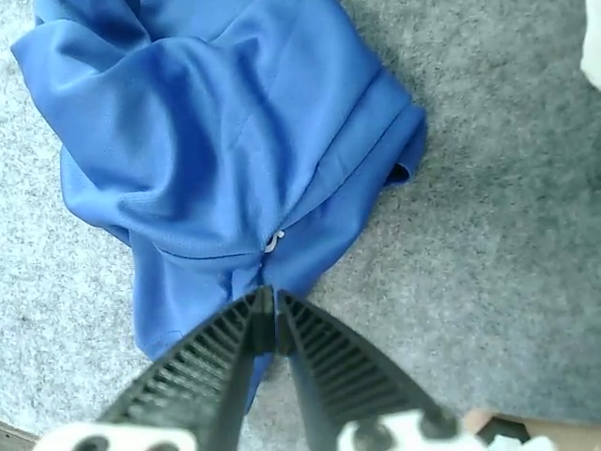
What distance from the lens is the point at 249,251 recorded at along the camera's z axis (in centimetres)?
16.8

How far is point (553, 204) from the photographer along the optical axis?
18.1 cm

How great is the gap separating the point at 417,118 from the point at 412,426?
13.0 centimetres

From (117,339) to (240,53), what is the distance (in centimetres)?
18.0

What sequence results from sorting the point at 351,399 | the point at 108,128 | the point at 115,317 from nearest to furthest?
the point at 351,399
the point at 108,128
the point at 115,317

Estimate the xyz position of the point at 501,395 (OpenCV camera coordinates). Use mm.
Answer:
(91, 75, 190)

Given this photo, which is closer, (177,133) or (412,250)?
(177,133)

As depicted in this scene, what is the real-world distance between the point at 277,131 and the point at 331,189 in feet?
0.112

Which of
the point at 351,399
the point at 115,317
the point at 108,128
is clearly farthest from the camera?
the point at 115,317

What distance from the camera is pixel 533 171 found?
18.2 cm

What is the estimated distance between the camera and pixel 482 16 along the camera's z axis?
0.600 ft

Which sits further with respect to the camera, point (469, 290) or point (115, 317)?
point (115, 317)

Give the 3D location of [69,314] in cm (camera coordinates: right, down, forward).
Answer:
(-14.3, 5.5, 26.5)

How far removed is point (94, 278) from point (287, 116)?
0.162 meters

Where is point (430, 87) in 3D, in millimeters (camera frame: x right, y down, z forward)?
(59, -62, 191)

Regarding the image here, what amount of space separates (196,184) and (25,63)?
0.101 m

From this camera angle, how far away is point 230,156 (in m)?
0.178

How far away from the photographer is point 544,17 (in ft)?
0.577

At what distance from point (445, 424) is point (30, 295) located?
0.920ft

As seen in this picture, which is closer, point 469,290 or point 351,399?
point 351,399

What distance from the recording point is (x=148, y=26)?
22.0 cm

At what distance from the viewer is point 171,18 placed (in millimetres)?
219

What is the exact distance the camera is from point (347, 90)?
168 millimetres
